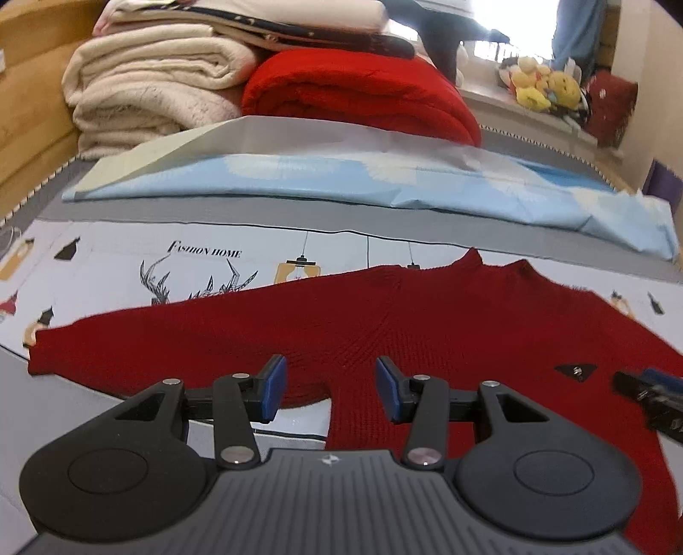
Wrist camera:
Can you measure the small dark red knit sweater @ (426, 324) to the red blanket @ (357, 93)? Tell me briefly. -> That's roughly 50.5 centimeters.
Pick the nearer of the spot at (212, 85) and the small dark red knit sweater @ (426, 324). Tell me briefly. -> The small dark red knit sweater @ (426, 324) sits closer.
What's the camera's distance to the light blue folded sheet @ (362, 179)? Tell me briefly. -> I'd estimate 61.3 centimeters.
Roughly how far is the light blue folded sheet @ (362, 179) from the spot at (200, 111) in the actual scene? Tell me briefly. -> That's roughly 40.4 centimeters.
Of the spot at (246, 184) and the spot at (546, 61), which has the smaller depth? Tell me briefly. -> It looks like the spot at (246, 184) is nearer.
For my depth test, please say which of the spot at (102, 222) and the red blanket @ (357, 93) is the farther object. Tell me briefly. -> That would be the red blanket @ (357, 93).
